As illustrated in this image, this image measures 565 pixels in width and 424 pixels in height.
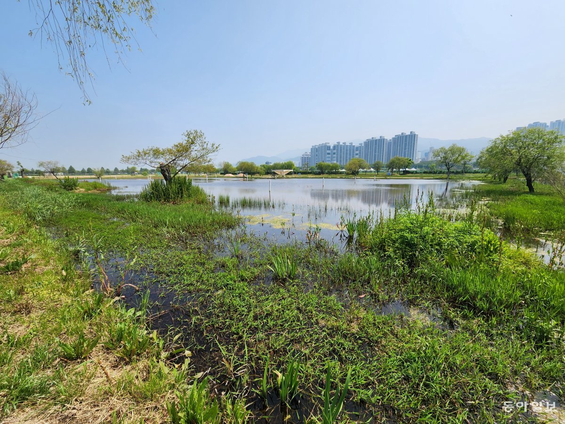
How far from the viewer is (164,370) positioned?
1.85 m

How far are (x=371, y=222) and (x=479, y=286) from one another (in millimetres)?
3894

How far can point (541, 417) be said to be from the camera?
1.67 meters

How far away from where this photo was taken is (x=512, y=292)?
2957mm

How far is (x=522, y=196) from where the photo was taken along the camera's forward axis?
13359mm

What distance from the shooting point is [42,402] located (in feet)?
4.87

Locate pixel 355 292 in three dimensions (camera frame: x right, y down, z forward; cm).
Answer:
(122, 133, 361)

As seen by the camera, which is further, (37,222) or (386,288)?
(37,222)

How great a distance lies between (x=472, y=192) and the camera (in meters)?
18.3

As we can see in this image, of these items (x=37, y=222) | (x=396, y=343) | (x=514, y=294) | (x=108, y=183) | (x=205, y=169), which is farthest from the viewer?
(x=108, y=183)

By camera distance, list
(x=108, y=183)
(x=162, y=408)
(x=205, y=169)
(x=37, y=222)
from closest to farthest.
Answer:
(x=162, y=408) < (x=37, y=222) < (x=205, y=169) < (x=108, y=183)

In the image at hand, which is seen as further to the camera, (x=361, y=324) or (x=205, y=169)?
(x=205, y=169)

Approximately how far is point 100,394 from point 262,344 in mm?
1373

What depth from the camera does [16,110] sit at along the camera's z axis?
11.6 metres

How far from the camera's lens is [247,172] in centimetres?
7712

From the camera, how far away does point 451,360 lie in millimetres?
2104

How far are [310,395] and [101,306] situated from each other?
267 cm

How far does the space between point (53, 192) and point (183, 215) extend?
10.6 m

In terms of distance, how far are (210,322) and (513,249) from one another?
6.50 m

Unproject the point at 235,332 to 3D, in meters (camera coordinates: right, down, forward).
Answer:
(-0.57, 1.46, 2.63)

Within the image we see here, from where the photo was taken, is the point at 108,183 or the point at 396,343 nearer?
the point at 396,343

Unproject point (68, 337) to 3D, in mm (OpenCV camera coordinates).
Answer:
(-2143, 1254, 2170)

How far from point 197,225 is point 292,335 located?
575 cm
